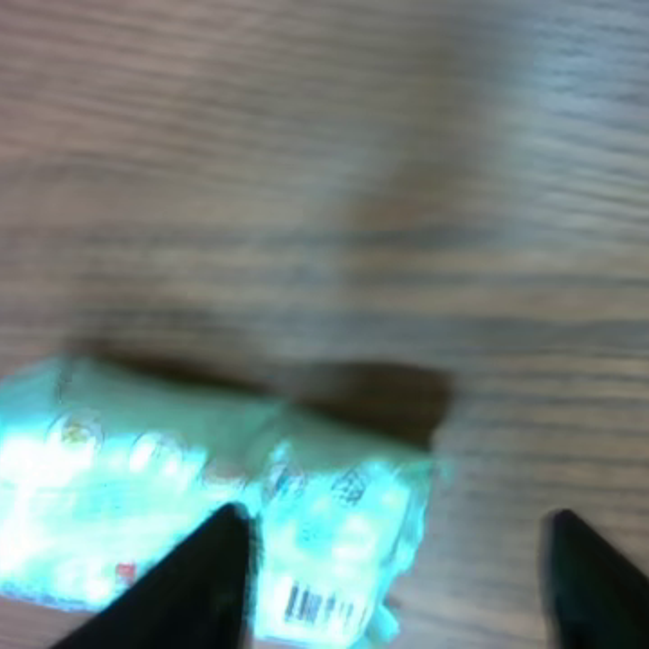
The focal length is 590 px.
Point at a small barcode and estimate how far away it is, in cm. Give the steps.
Location: (316, 610)
Opposite edges: (287, 601), (358, 620)
Size in the image = sqrt((358 - 287)^2 + (620 - 601)^2) = 73 px
Physical size ≈ 2.0 cm
Distance from the camera = focal length * physical size / size in the image = 590 * 2.0 / 73 = 16.2 cm
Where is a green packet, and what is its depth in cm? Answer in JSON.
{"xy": [119, 449], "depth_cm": 14.3}
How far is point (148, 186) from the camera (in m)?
0.154
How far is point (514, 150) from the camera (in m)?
0.146
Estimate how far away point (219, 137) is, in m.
0.149
